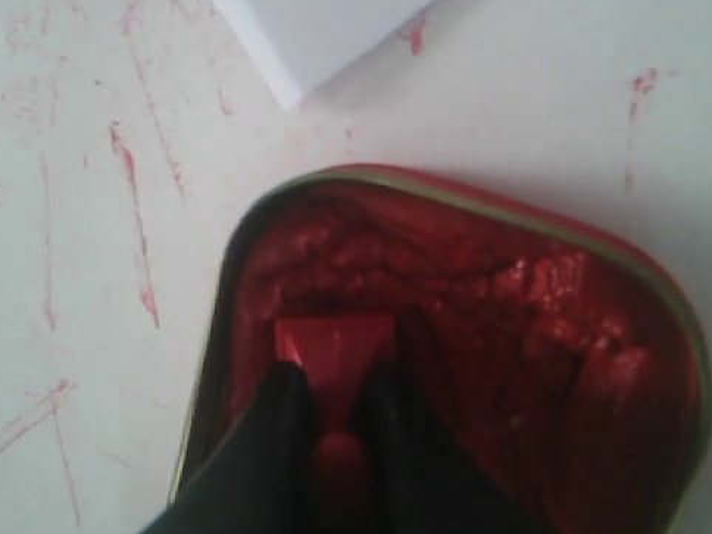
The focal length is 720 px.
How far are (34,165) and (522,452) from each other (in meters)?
0.128

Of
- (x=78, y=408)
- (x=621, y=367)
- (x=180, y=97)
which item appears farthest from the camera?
(x=78, y=408)

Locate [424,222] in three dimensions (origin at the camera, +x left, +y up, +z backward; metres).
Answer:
(-0.012, 0.008, -0.128)

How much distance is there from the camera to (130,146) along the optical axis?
0.529 ft

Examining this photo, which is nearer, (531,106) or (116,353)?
(531,106)

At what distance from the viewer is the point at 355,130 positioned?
14.1 centimetres

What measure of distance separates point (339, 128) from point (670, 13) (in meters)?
0.060

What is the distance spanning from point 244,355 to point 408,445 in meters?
0.054

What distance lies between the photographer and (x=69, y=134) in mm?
167

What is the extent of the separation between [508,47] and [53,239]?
11.4cm

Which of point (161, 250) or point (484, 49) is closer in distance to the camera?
point (484, 49)

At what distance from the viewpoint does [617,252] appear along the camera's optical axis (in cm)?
12.4

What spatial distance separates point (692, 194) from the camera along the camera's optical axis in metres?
0.124

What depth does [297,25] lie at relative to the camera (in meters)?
0.141

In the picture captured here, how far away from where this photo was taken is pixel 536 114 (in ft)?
0.426

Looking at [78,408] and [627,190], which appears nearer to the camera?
[627,190]

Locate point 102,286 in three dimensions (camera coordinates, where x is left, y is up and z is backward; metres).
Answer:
(0.061, -0.005, -0.172)

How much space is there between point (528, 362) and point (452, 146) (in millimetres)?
42

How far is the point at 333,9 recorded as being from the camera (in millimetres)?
139

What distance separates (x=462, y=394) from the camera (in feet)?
0.427

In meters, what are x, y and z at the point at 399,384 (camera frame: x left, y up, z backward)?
(-0.006, -0.017, -0.107)

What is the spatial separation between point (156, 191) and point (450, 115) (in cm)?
6.8

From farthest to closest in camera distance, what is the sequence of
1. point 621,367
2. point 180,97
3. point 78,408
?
1. point 78,408
2. point 180,97
3. point 621,367
